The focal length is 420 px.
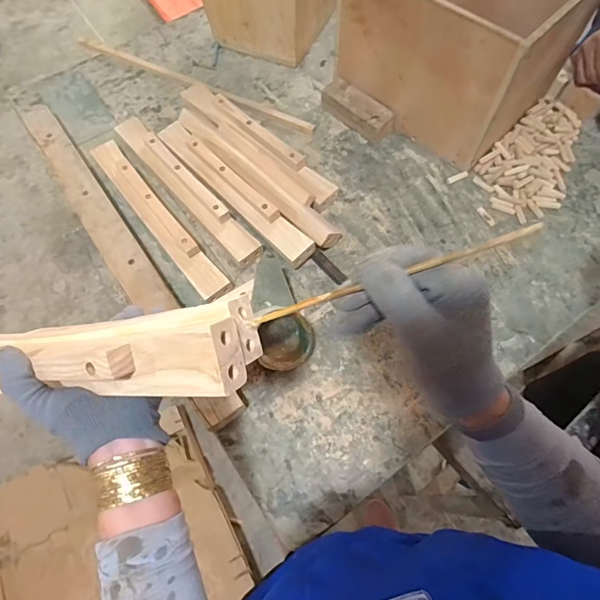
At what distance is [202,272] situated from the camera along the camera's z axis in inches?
25.38

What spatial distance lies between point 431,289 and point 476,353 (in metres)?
0.04

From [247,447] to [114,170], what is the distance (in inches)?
20.48

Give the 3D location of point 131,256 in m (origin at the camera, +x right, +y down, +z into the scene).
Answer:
(-0.263, -0.069, 0.652)

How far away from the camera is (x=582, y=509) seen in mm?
285

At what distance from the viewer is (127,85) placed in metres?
0.88

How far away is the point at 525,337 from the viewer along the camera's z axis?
2.042 ft

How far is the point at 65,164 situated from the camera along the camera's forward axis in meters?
0.74

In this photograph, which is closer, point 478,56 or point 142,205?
point 478,56

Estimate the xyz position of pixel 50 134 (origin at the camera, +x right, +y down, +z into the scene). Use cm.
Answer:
(-46.3, -30.7, 77.5)

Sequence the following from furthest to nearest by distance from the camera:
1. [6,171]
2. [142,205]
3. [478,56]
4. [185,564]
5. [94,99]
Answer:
1. [6,171]
2. [94,99]
3. [142,205]
4. [478,56]
5. [185,564]

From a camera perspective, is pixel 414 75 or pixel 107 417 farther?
pixel 414 75

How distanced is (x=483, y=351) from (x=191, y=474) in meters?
1.12

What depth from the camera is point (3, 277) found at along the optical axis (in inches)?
65.22

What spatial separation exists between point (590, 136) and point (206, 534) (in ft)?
4.19

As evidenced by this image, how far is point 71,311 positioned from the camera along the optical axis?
1.55 meters

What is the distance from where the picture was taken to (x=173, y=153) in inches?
29.19

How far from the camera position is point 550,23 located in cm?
55.5

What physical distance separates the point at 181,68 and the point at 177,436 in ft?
3.10

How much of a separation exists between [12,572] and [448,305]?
1.38 m

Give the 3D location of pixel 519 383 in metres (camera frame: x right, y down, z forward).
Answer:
(0.744, 0.285, 1.419)

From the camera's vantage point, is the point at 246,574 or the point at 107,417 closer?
the point at 107,417

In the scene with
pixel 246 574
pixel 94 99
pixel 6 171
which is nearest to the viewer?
pixel 94 99
